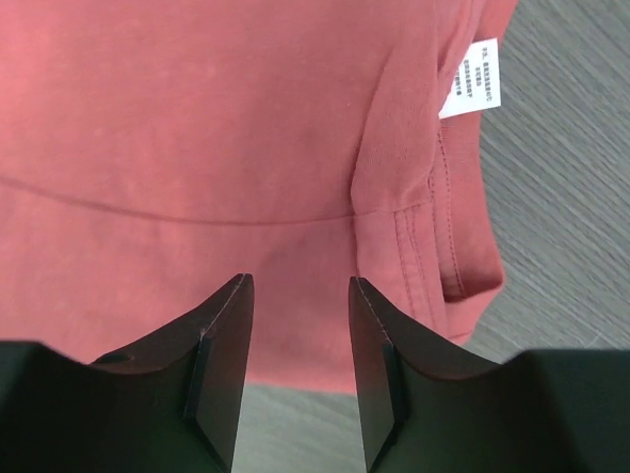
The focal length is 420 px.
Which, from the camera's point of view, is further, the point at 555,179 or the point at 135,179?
the point at 555,179

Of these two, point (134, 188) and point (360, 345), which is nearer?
point (360, 345)

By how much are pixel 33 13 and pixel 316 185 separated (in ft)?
0.38

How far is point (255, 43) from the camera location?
15.2cm

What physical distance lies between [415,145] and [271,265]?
0.08 meters

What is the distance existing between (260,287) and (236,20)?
104 millimetres

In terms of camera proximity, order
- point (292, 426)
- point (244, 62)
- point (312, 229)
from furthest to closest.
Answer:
point (292, 426) > point (312, 229) > point (244, 62)

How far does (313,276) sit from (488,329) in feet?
0.32

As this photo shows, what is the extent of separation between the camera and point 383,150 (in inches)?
6.55

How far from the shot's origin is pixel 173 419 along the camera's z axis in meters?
0.06

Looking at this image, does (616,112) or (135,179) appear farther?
(616,112)

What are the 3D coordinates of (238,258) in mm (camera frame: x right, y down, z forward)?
(-32, 9, 174)

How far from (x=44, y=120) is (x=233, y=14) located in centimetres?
7.8

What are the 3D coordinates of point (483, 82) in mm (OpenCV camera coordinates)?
(68, -62, 169)

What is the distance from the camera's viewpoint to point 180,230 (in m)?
0.17

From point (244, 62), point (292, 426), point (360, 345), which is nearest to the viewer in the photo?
point (360, 345)

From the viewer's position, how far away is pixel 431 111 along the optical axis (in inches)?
6.38

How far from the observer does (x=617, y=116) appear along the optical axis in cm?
18.7

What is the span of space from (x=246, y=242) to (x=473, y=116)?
107 millimetres

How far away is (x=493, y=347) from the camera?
213mm

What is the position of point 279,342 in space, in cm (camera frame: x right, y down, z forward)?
(-1.6, 4.7, 18.6)

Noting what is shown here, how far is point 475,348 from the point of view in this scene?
8.33 inches

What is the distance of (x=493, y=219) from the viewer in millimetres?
191
